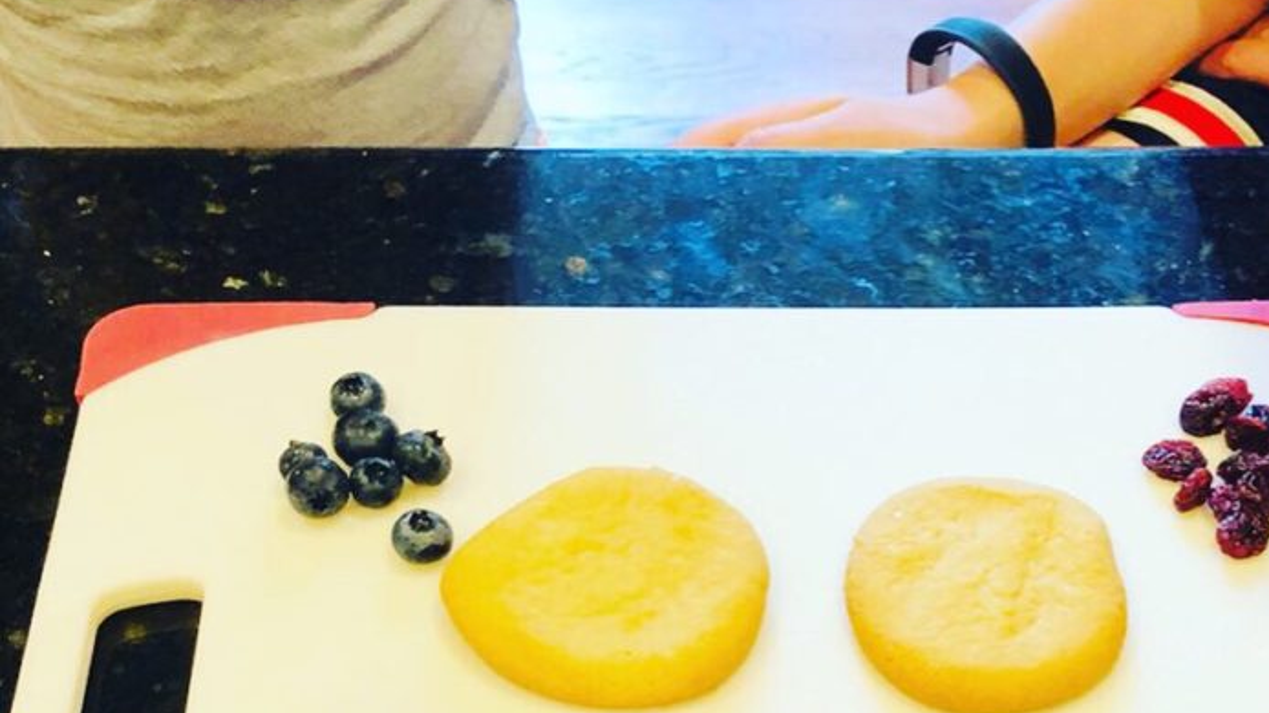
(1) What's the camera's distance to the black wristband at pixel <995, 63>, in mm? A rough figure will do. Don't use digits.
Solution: seven hundred eighty-four millimetres
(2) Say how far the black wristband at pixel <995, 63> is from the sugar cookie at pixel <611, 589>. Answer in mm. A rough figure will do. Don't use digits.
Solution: two hundred sixty-five millimetres
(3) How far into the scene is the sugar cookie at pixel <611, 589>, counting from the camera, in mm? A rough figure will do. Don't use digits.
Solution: six hundred six millimetres
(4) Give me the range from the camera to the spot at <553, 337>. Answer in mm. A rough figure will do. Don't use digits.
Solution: six hundred seventy-three millimetres
